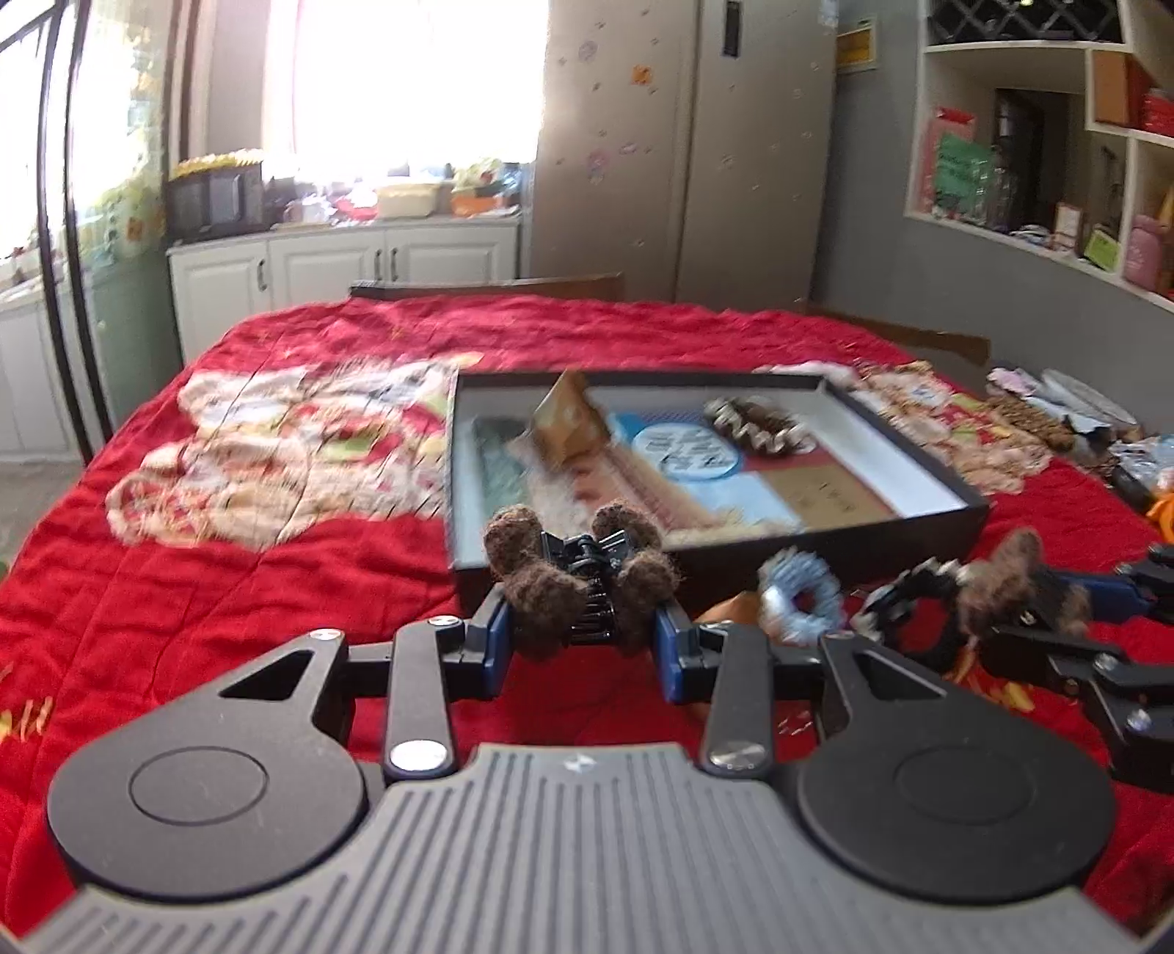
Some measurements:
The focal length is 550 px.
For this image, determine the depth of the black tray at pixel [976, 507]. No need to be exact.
0.27 metres

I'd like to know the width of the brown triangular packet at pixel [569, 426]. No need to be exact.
0.05 metres

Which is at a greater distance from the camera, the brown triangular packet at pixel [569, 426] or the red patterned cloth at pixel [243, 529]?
the brown triangular packet

